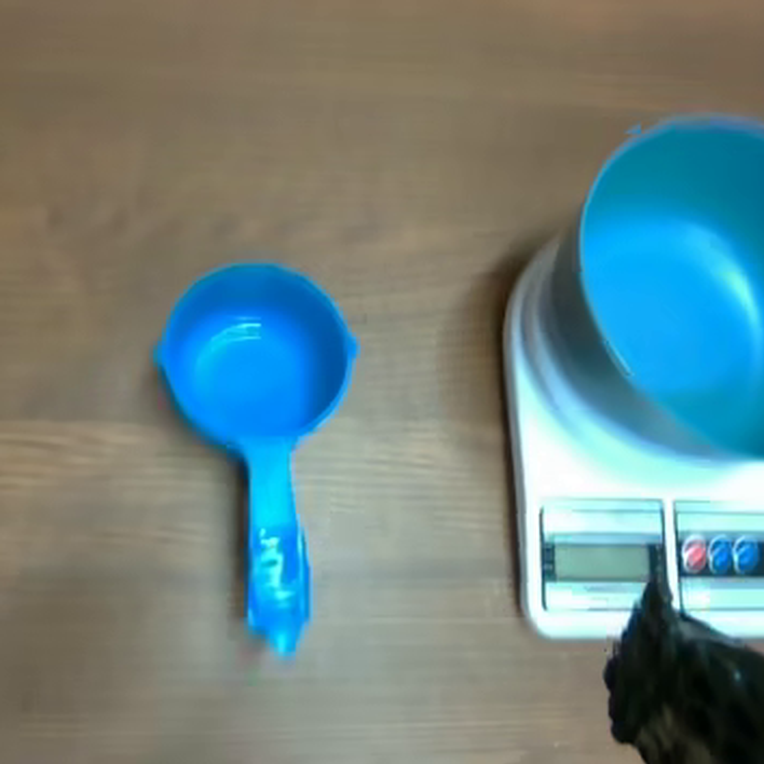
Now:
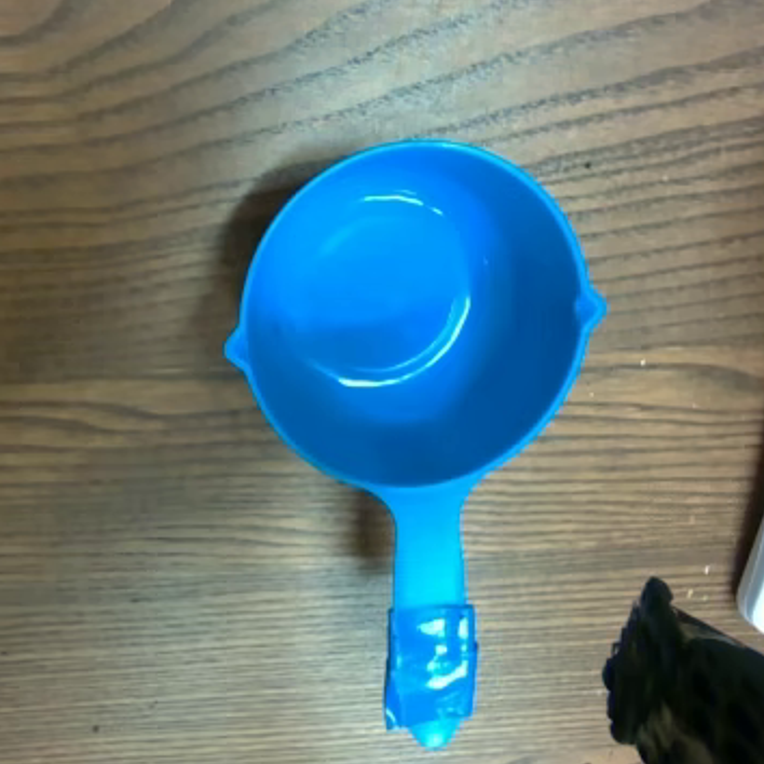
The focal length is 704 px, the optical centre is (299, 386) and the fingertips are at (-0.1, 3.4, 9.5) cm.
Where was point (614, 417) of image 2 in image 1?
[406, 462]
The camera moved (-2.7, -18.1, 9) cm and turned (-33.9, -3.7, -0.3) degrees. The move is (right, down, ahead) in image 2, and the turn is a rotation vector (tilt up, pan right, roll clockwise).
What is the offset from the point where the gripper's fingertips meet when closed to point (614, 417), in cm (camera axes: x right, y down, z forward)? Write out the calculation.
Match in image 1: (406, 462)
Lens distortion: small
Corrected for the turn = (406, 462) rotated by (33.9, 3.7, 0.3) degrees = (472, 14)
Parallax in y = 14 − 417 = -403 px
Pixels from centre = 14 − 386 = -372 px
Depth = (focal length × move down − pixels from centre × move ahead) ÷ parallax = (704 × (-18.1) − (-372) × 9) ÷ (-403) = (-12742.4 − (-3348)) ÷ (-403) = -9394.4 ÷ (-403) = 23.3 cm
Right of the camera = (x − centre x) × depth ÷ focal length = (614 − 299) × 23.3 ÷ 704 = 10.4 cm
Down from the camera = (y − centre y) × depth ÷ focal length = (417 − 386) × 23.3 ÷ 704 = 1.0 cm
Offset = (right, down, depth) − fingertips = (10.4, 1.0, 23.3) − (-0.1, 3.4, 9.5) = (10.5, -2.4, 13.8) cm
Between the fingers? no
